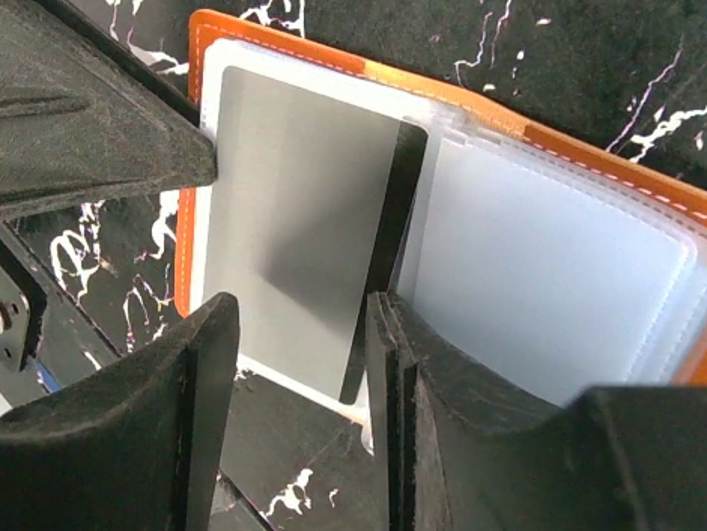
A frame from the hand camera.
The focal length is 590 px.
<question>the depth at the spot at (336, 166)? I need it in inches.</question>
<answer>The camera is 5 in from the spot at (336, 166).</answer>
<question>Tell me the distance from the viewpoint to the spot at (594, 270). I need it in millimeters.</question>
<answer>Approximately 112 mm.</answer>
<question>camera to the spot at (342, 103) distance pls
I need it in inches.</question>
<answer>I'd estimate 5 in.</answer>
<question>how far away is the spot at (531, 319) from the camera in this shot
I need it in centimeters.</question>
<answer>About 12 cm from the camera.</answer>
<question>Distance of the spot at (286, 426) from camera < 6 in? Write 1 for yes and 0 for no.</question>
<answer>0</answer>
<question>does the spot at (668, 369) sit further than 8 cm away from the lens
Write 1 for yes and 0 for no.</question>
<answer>1</answer>
